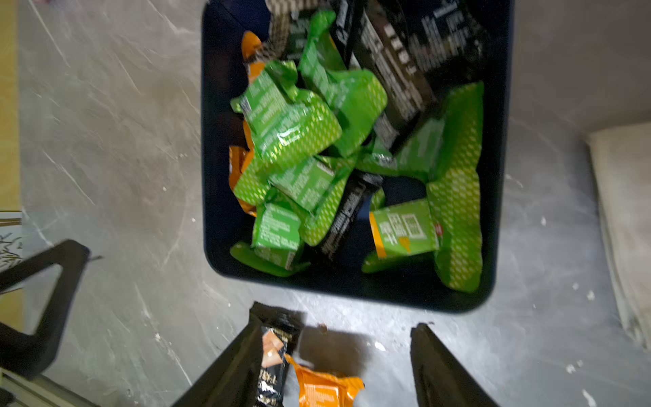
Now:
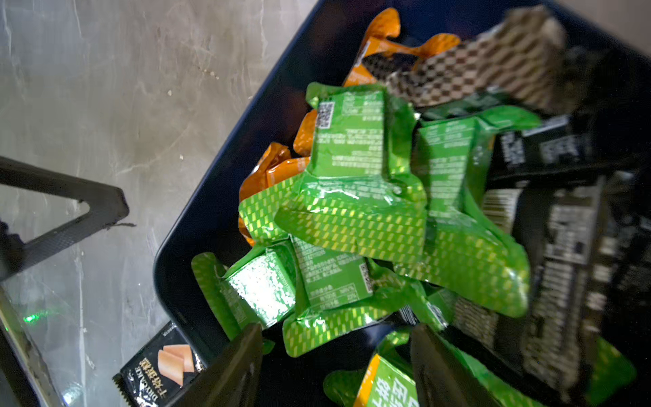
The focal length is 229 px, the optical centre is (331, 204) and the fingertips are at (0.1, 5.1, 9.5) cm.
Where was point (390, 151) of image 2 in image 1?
[285, 90]
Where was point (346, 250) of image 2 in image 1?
[302, 160]
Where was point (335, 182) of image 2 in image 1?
[272, 131]
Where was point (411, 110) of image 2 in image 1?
[280, 61]
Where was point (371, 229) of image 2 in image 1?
[305, 137]
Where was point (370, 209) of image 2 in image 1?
[298, 128]
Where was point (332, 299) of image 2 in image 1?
[315, 195]
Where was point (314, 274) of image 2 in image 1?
[296, 190]
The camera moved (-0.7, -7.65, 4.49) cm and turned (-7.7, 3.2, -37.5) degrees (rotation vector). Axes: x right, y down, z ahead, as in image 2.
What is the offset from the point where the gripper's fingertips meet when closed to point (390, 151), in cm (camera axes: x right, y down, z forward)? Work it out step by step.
In image 1: (285, 90)
Lens distortion: small
Corrected for the turn = (285, 90) rotated by (7.7, -3.2, 37.5) degrees = (365, 41)
Parallax in y = 41 − 151 = -110 px
Pixels from centre = 41 − 204 = -163 px
Depth = (focal length × move down − pixels from centre × move ahead) ÷ parallax = (229 × (-7.65) − (-163) × 4.49) ÷ (-110) = (-1751.85 − (-731.87)) ÷ (-110) = -1019.98 ÷ (-110) = 9.3 cm
Right of the camera = (x − centre x) × depth ÷ focal length = (390 − 331) × 9.3 ÷ 229 = 2.4 cm
Down from the camera = (y − centre y) × depth ÷ focal length = (151 − 204) × 9.3 ÷ 229 = -2.2 cm
Offset = (right, down, depth) − fingertips = (2.4, -2.2, 9.3) − (0.1, 5.1, 9.5) = (2.3, -7.3, -0.2) cm
Between the fingers? no
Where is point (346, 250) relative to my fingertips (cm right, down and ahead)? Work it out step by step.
In image 1: (302, 160)
Lens distortion: small
Corrected for the turn = (302, 160) rotated by (7.7, -3.2, 37.5) degrees = (333, 116)
Parallax in y = 116 − 250 = -134 px
Pixels from centre = 116 − 204 = -88 px
Depth = (focal length × move down − pixels from centre × move ahead) ÷ parallax = (229 × (-7.65) − (-88) × 4.49) ÷ (-134) = (-1751.85 − (-395.12)) ÷ (-134) = -1356.73 ÷ (-134) = 10.1 cm
Right of the camera = (x − centre x) × depth ÷ focal length = (346 − 331) × 10.1 ÷ 229 = 0.7 cm
Down from the camera = (y − centre y) × depth ÷ focal length = (250 − 204) × 10.1 ÷ 229 = 2.0 cm
Offset = (right, down, depth) − fingertips = (0.7, 2.0, 10.1) − (0.1, 5.1, 9.5) = (0.6, -3.1, 0.6) cm
Between the fingers? no
